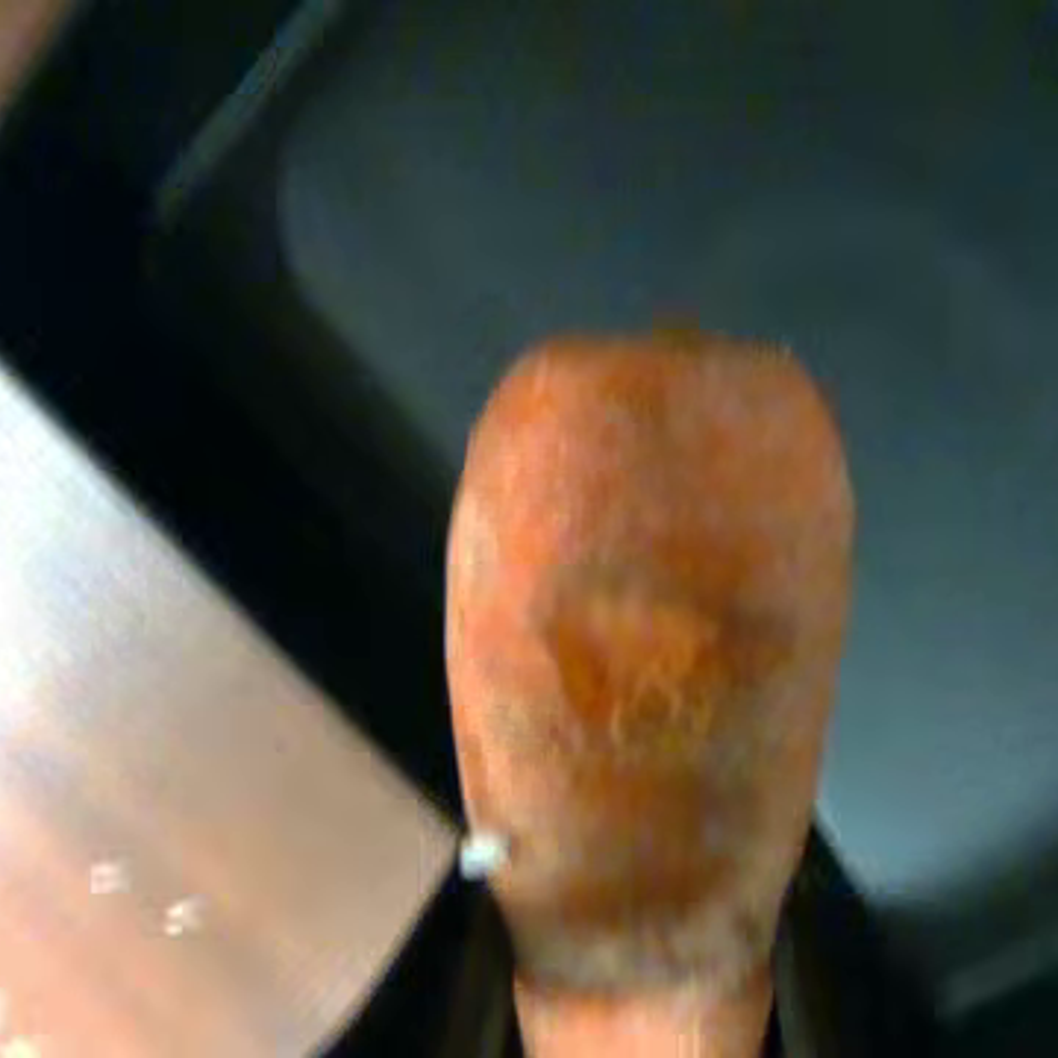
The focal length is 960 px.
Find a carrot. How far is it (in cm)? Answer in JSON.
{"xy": [656, 504], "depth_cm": 6.9}
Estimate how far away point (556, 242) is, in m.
0.184
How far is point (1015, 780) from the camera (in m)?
0.203
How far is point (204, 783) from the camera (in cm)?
24.4
